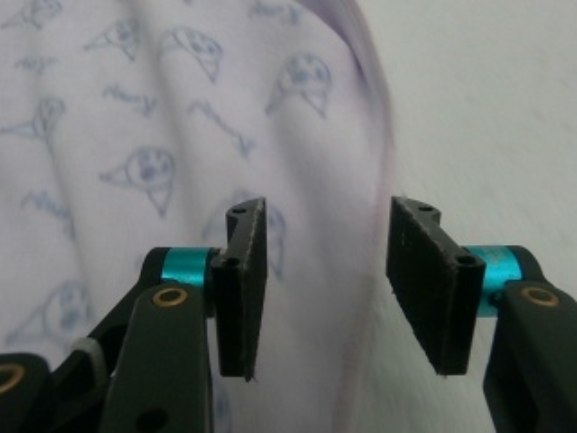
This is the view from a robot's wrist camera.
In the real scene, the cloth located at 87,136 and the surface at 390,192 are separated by 11.8 cm, point to point.
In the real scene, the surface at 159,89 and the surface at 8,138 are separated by 6.3 cm, point to point.
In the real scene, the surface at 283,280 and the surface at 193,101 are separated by 8.5 cm, point to point.
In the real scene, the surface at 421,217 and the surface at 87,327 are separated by 10.0 cm, point to point.
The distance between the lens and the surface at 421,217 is 8.5 cm.
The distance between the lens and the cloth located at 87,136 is 15.4 cm.
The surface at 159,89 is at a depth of 16.4 cm.
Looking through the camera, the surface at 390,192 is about 13.3 cm away.
